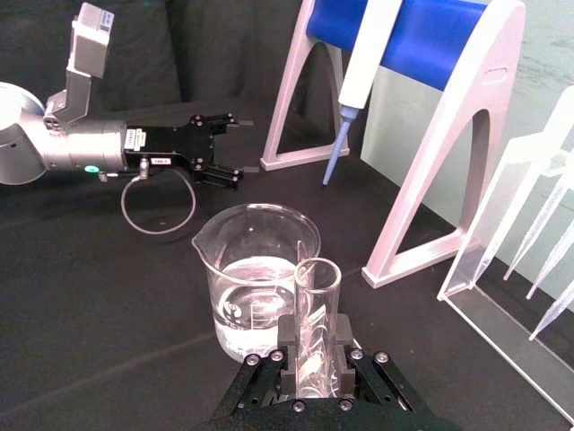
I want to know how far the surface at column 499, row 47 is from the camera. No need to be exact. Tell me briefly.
Approximately 11 inches.
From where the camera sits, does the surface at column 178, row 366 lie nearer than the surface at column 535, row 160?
no
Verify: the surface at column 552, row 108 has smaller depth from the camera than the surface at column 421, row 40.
no
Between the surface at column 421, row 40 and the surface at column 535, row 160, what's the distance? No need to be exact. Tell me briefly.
About 6 inches.
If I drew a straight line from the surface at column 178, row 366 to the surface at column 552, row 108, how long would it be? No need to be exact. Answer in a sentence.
They're about 27 inches apart.
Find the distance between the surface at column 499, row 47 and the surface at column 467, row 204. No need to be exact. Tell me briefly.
Around 7 inches.
